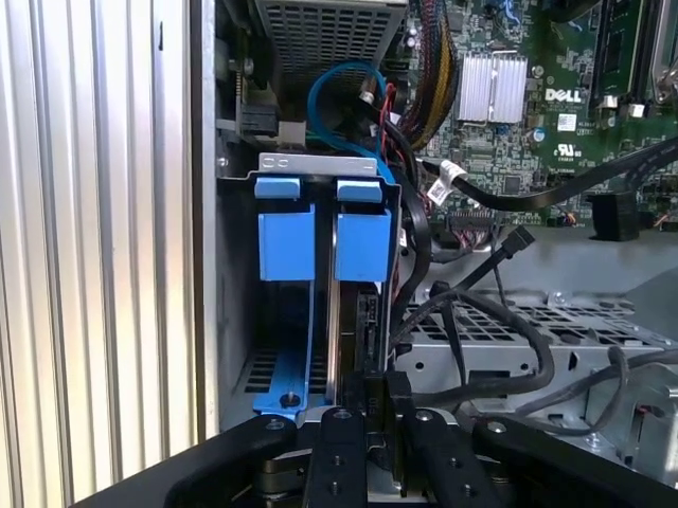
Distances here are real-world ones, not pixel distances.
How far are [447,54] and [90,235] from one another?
0.880 ft

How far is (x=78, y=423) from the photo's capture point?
32.5 cm

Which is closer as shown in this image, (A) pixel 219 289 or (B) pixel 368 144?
(A) pixel 219 289

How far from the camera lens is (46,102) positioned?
11.33 inches

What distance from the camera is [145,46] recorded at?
0.289 meters

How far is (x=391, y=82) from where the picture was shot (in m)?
0.268

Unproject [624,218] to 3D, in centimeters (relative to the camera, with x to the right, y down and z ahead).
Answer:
(7.7, -1.1, 11.2)

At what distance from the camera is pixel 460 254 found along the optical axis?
0.297 metres

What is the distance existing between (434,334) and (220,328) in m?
0.130

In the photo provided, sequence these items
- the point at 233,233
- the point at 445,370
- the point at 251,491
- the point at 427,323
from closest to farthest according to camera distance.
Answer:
the point at 251,491 → the point at 233,233 → the point at 445,370 → the point at 427,323

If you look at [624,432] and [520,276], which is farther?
[520,276]

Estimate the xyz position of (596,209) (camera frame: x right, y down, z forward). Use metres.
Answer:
(0.075, -0.014, 0.121)

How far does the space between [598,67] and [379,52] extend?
0.189 m

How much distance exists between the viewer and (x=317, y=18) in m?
0.152

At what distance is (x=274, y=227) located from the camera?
15.8 cm

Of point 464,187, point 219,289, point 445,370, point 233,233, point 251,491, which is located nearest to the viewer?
point 251,491

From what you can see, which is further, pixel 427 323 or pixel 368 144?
pixel 427 323

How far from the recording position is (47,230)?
0.986 ft

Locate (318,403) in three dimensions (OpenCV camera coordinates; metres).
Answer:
(-0.010, 0.070, 0.202)

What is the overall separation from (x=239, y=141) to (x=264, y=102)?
34 millimetres

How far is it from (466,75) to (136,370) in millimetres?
323

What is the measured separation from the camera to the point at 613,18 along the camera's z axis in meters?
0.271
